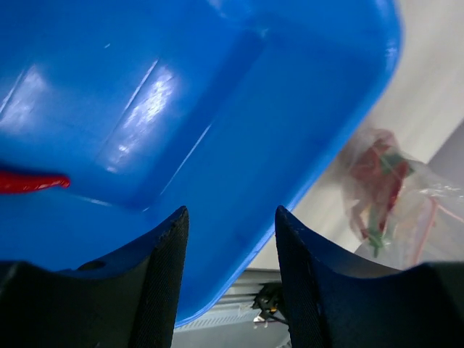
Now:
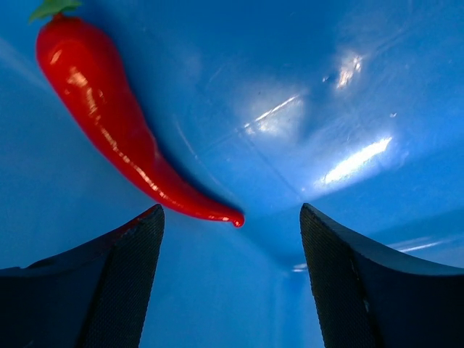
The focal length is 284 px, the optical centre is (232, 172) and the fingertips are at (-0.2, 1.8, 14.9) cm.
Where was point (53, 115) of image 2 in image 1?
out of view
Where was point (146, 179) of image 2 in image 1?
out of view
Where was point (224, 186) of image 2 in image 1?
[31, 160]
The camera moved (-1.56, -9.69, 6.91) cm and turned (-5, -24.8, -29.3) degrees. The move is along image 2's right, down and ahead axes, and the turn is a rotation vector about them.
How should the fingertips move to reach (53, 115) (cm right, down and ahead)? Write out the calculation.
Same point in image 1: out of view, so can't triangulate
Depth ≈ 15.5 cm
Right of the camera = (x - centre x) * depth / focal length = (53 - 232) * 15.5 / 284 = -9.8 cm
Down from the camera = (y - centre y) * depth / focal length = (115 - 172) * 15.5 / 284 = -3.1 cm
From the fingertips = (right, down, depth) - fingertips = (-9.8, -3.1, 15.5) - (-0.2, 1.8, 14.9) = (-9.6, -4.9, 0.6) cm
Between the fingers? no
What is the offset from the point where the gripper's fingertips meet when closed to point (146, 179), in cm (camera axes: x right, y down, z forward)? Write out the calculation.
Same point in image 1: out of view, so can't triangulate
Depth ≈ 16.3 cm
Right of the camera = (x - centre x) * depth / focal length = (146 - 232) * 16.3 / 284 = -4.9 cm
Down from the camera = (y - centre y) * depth / focal length = (179 - 172) * 16.3 / 284 = 0.4 cm
From the fingertips = (right, down, depth) - fingertips = (-4.9, 0.4, 16.3) - (-0.2, 1.8, 14.9) = (-4.7, -1.4, 1.4) cm
Between the fingers? no
